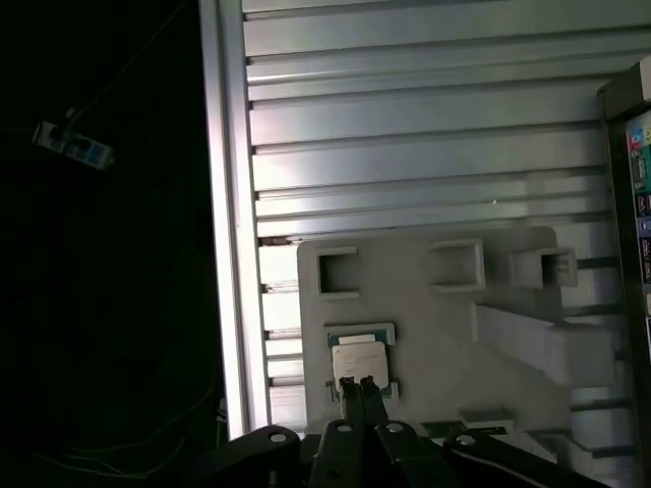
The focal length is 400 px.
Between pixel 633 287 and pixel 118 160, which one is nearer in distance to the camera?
pixel 633 287

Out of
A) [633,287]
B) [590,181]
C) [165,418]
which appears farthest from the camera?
[165,418]

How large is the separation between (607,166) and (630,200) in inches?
1.29

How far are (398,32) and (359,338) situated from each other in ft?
0.866

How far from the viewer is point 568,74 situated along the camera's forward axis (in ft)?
1.126

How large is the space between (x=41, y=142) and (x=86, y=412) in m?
0.799

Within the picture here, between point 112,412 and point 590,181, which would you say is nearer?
point 590,181

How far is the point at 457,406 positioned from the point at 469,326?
66 mm

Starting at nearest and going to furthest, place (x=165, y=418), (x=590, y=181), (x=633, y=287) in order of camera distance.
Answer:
(x=633, y=287)
(x=590, y=181)
(x=165, y=418)

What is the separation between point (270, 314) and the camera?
343mm

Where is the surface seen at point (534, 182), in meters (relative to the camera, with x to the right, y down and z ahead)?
(0.180, -0.059, 0.342)

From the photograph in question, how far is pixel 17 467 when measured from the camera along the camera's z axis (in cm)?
116.6

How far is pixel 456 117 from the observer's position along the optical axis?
345 millimetres

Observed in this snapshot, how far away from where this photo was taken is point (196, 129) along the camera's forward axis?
117.1 cm

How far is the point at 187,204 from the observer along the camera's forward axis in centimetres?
116.7

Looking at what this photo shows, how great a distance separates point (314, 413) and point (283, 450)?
0.244 m

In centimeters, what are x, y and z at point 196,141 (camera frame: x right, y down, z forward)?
(-36.9, -32.0, 117.0)

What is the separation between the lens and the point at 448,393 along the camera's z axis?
0.332 metres

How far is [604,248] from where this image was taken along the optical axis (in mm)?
338

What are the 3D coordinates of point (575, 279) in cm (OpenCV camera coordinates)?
(18.5, 2.0, 29.4)

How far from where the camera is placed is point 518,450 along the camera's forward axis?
10.3 centimetres

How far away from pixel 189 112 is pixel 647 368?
1184mm

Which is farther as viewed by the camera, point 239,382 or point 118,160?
point 118,160
